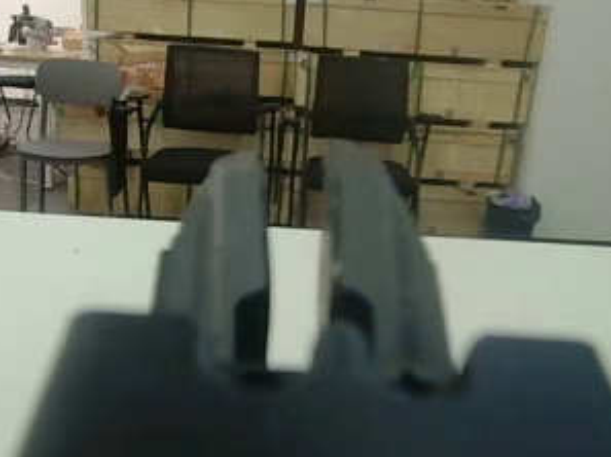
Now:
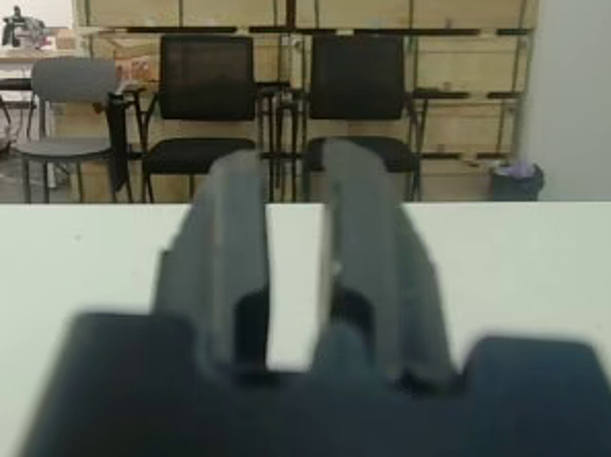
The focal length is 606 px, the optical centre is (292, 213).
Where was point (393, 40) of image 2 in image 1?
[399, 64]
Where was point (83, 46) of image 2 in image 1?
[89, 49]
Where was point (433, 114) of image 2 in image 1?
[433, 140]
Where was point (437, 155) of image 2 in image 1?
[435, 181]
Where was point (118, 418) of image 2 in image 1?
on the gripper
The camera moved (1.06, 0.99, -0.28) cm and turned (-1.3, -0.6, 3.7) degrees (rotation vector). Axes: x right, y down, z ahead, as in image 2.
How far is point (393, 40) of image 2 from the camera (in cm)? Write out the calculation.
Match in image 1: (399, 64)
Lens distortion: small
Without the rotation = (399, 64) rotated by (1.3, 0.6, -3.7) degrees = (396, 42)
Disparity in x = 396 - 393 = 3 px, too small to triangulate
Estimated depth ≈ 261.3 cm
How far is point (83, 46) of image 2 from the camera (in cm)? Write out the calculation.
Match in image 1: (89, 49)
Lens distortion: small
Without the rotation = (89, 49) rotated by (1.3, 0.6, -3.7) degrees = (84, 48)
Disparity in y = 48 - 46 = 2 px, too small to triangulate
Estimated depth ≈ 278.3 cm
